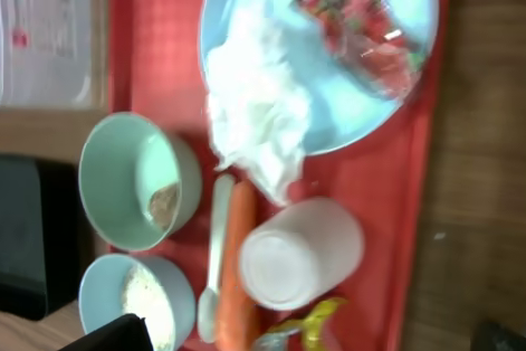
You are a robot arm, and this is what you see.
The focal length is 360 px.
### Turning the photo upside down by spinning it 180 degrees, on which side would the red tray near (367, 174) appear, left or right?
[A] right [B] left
B

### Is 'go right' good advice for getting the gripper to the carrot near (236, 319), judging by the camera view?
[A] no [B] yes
A

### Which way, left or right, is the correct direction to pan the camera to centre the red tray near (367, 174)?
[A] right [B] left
A

